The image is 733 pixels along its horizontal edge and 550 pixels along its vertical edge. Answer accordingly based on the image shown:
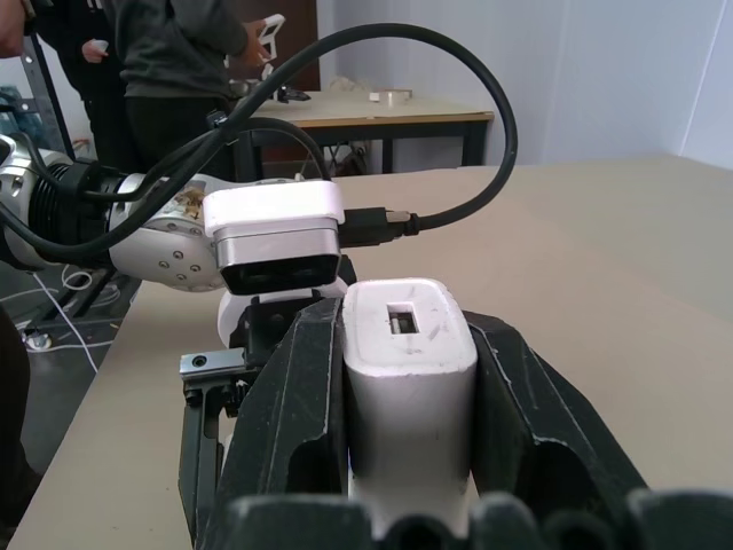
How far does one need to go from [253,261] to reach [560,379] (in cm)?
10.8

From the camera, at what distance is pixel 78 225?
0.245 metres

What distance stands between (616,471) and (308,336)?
47 millimetres

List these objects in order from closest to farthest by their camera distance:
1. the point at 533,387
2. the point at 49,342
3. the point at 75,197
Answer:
the point at 533,387
the point at 75,197
the point at 49,342

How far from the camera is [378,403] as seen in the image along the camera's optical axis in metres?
0.070

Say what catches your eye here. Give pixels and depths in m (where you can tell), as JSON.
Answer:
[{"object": "white charger", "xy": [407, 356], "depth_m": 0.072}, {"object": "person", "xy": [173, 59]}]

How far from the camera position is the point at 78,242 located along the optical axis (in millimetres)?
250

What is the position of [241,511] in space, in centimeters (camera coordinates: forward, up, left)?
(4.9, -2.6, 1.3)

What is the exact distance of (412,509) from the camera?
80 mm

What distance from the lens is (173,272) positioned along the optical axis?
252 millimetres

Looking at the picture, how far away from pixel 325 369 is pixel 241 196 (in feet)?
0.326

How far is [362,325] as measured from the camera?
80 mm

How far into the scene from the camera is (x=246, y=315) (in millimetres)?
194

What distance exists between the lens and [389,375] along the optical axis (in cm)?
6.8

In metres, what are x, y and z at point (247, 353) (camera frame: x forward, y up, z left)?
(0.182, -0.032, 0.046)

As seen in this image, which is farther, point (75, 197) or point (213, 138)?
point (75, 197)

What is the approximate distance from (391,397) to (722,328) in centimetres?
36.6

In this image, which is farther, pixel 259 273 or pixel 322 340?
pixel 259 273
